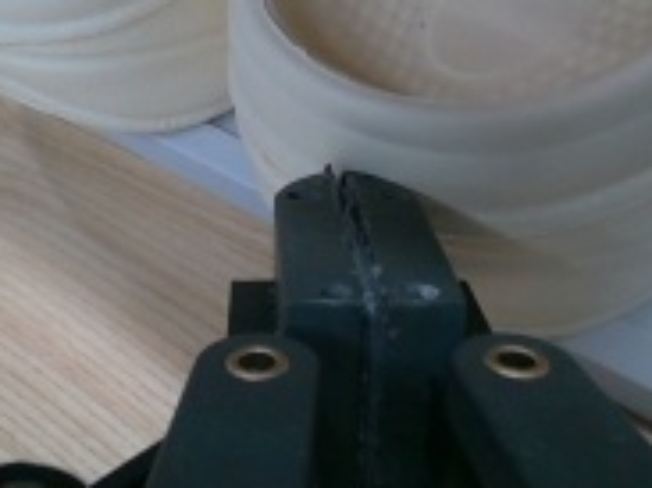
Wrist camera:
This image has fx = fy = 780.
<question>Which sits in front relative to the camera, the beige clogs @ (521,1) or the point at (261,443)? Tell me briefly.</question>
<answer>the point at (261,443)</answer>
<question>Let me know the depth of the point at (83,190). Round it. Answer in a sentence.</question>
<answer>It's about 7 in away.</answer>
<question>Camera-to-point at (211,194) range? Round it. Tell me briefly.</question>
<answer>Around 7 in.</answer>
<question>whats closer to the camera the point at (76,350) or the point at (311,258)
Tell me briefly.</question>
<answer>The point at (311,258), I think.</answer>
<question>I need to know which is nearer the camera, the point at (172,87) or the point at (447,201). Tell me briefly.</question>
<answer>The point at (447,201), it seems.</answer>
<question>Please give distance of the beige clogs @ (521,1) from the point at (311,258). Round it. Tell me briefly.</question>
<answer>About 3 in, straight-line.</answer>
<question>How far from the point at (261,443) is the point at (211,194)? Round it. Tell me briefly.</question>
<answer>Best guess: 4 in.</answer>
